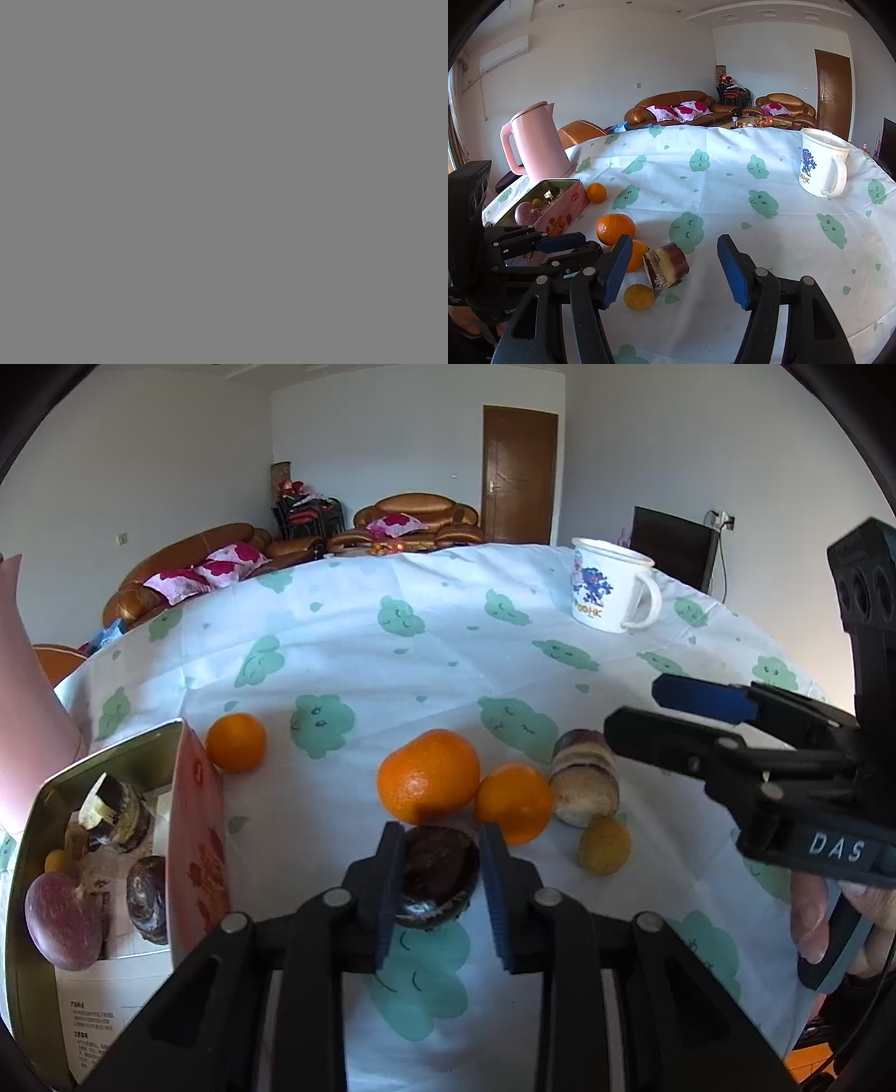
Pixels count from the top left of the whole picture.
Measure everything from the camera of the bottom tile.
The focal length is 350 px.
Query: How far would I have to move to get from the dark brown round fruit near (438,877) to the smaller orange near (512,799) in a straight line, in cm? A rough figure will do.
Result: Roughly 5cm.
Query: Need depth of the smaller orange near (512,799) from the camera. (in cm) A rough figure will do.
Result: Roughly 14cm.
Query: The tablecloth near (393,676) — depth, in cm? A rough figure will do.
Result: Roughly 26cm.
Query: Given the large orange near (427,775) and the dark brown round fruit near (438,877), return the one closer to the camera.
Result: The dark brown round fruit.
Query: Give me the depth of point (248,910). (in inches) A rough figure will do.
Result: Roughly 5in.
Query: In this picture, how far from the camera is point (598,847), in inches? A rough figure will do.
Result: Roughly 5in.
